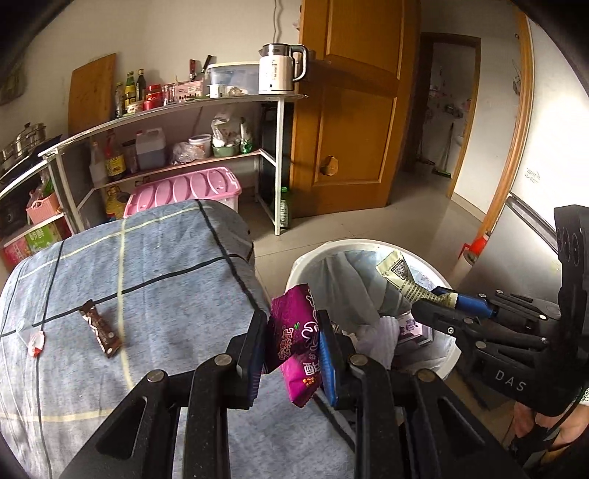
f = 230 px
**Question:** Checking: how far is the blue checked cloth at (165, 257) from my camera right now?
[a] 480 mm [b] 289 mm
**Answer:** b

**Question:** Checking: how far is the point at (370, 164) from my camera right now?
[a] 597 mm [b] 1290 mm [c] 276 mm
**Answer:** b

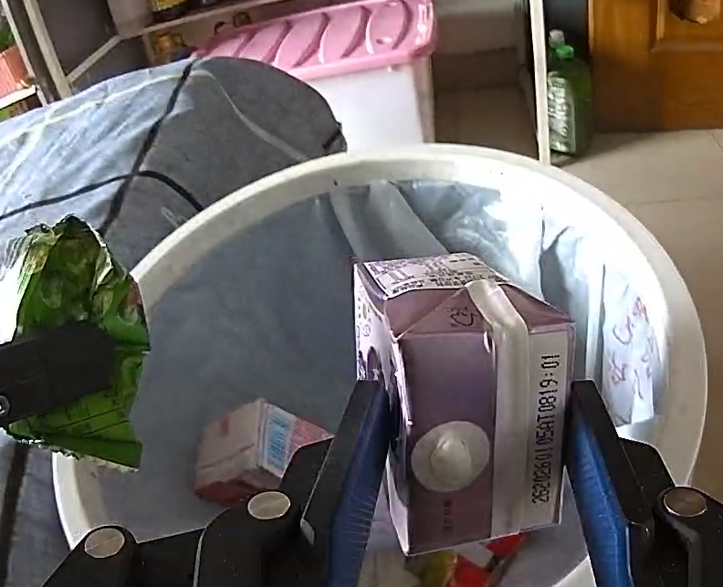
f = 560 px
**Question:** Checking: how far is the pink carton at (256, 449) from my camera right now?
[a] 226 mm [b] 125 mm
**Answer:** a

**Question:** Checking: how far is the point at (377, 583) from my camera right now?
[a] 351 mm [b] 162 mm [c] 110 mm [d] 238 mm
**Answer:** d

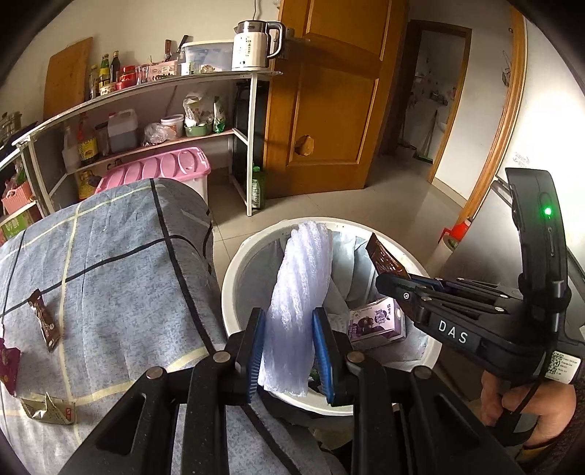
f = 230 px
**Question:** Checking: how far is the bench at (121, 263) from my camera right now?
[a] 912 mm [b] 434 mm [c] 206 mm [d] 1916 mm
**Answer:** c

**Question:** Checking: how far is the point at (324, 139) from my camera right now?
[a] 655 mm [b] 1146 mm
**Answer:** b

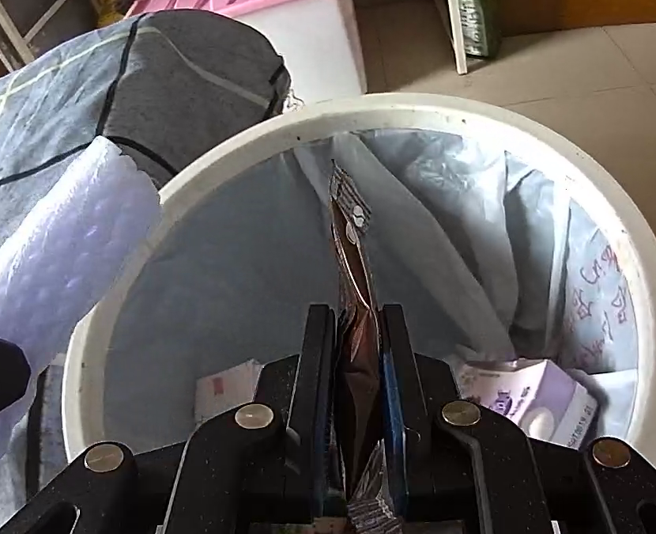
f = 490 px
**Question:** Checking: how far is the thin brown foil snack wrapper at (354, 270) from my camera right now?
[a] 29 mm [b] 131 mm [c] 62 mm
**Answer:** b

**Question:** Checking: how far is the point at (322, 255) from my camera right now?
[a] 280 mm [b] 173 mm
**Answer:** a

